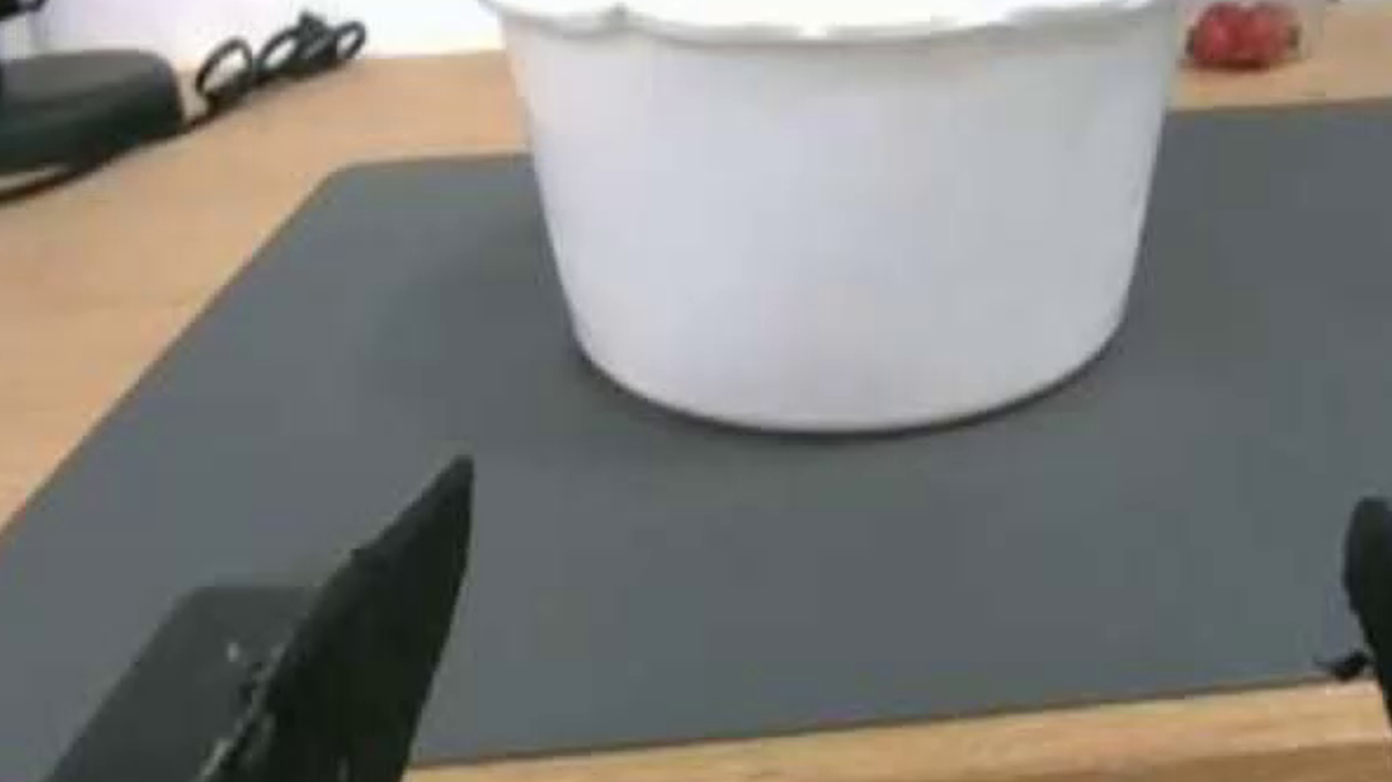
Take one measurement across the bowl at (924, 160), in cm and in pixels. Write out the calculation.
Real span ≈ 18.2 cm
Edges: (536, 178), (1158, 150)
Span in pixels = √((1158 - 536)² + (178 - 150)²) = 623 px
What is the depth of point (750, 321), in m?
0.313
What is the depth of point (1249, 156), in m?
0.525
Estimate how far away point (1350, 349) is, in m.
0.361
